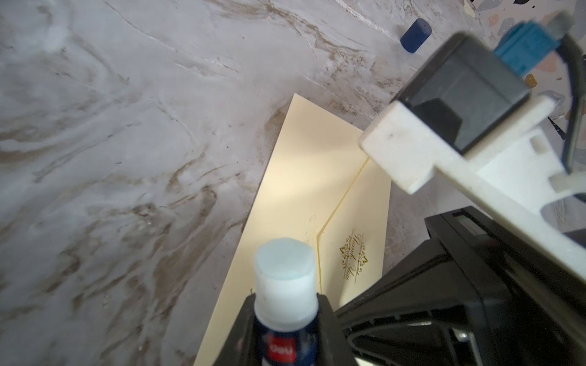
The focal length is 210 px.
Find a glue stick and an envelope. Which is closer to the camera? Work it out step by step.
Glue stick: at (285, 303), depth ≈ 6.9 cm
Envelope: at (324, 191), depth ≈ 16.3 cm
Comparison: 6.9 < 16.3
Closer to the camera: glue stick
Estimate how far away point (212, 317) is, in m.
0.116
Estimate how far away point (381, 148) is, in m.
0.078
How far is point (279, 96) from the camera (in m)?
0.177
